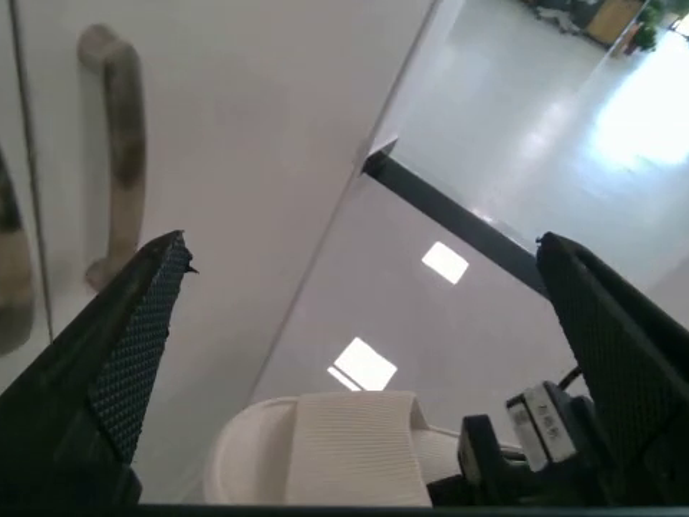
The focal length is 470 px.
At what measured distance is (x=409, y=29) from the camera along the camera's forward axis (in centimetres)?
29.8

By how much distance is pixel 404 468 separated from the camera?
26.3 centimetres

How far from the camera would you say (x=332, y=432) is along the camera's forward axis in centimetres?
27.7

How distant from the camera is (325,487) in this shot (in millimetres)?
252

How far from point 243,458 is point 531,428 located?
16.1cm

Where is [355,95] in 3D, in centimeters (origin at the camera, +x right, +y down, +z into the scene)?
(0.7, -10.3, 29.9)

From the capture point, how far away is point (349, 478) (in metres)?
0.257

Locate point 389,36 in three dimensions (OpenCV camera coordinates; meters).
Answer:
(0.027, -0.135, 0.287)

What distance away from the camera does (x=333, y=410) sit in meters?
0.291

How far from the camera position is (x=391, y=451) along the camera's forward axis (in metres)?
0.270

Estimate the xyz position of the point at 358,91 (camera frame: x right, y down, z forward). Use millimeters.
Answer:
(8, -106, 299)

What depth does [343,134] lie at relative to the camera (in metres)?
0.322

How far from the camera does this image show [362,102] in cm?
31.1
